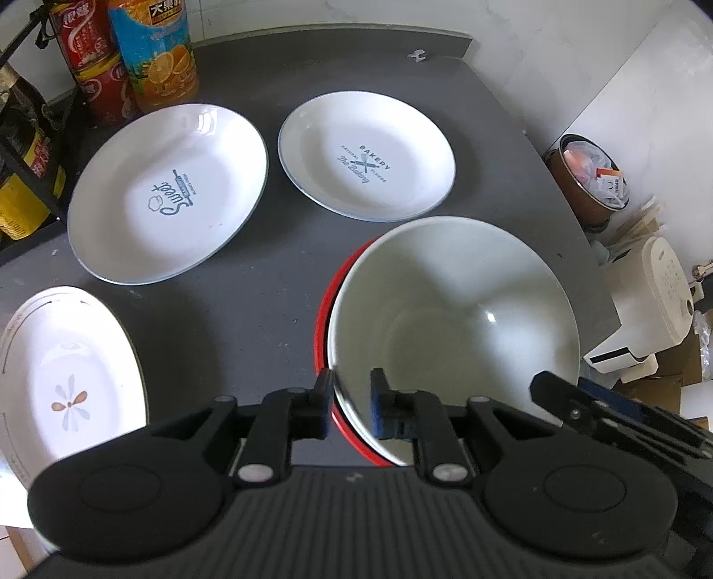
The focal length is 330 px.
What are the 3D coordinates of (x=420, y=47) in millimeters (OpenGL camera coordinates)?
(105, 389, -410)

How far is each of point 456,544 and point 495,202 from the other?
0.36 metres

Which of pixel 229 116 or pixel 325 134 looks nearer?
pixel 229 116

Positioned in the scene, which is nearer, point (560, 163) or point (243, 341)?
point (243, 341)

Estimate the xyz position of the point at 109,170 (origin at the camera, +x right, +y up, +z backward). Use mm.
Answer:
(-249, 125, -251)

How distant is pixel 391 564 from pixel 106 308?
0.840 feet

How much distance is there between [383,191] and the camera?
30.8 centimetres

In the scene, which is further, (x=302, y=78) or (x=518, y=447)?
(x=302, y=78)

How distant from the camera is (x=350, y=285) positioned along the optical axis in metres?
0.17

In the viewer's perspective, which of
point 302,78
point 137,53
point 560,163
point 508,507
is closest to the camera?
point 508,507

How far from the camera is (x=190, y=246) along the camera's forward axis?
0.851 ft

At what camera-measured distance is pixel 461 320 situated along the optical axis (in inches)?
8.54

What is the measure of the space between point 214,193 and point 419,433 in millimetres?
282

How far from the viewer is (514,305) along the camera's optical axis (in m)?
0.20

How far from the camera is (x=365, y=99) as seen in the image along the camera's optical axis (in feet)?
1.05

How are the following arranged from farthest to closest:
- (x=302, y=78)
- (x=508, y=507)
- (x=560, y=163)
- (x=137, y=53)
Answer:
(x=560, y=163), (x=302, y=78), (x=137, y=53), (x=508, y=507)

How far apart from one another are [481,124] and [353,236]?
266mm

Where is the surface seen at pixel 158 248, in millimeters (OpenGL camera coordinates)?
(-174, 40, -255)

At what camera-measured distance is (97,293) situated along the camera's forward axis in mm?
236

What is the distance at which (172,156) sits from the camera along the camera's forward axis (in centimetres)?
28.4

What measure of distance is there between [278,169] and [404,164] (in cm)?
12.9

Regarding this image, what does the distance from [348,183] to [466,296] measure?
163 mm

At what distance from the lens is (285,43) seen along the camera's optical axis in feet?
1.12
